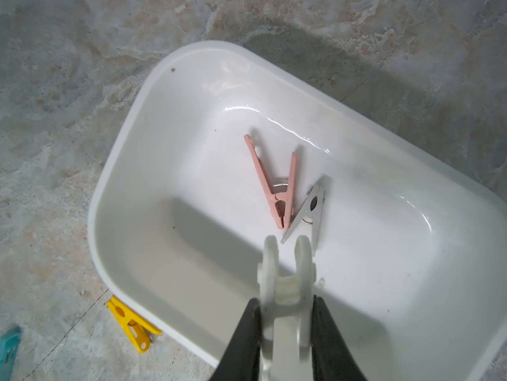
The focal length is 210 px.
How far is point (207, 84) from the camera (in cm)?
15.7
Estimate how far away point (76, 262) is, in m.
0.206
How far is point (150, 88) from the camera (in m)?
0.131
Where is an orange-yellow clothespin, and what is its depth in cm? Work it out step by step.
Pixel: (131, 322)
Edge pixels: (106, 303), (149, 341)
Apparent size = √((149 − 106)² + (341 − 303)²) = 57 px
Physical size ≈ 5.1 cm
Distance = focal length × physical size / apparent size = 210 × 5.1 / 57 = 18.8 cm
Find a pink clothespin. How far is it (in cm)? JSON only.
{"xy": [283, 196], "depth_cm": 17.4}
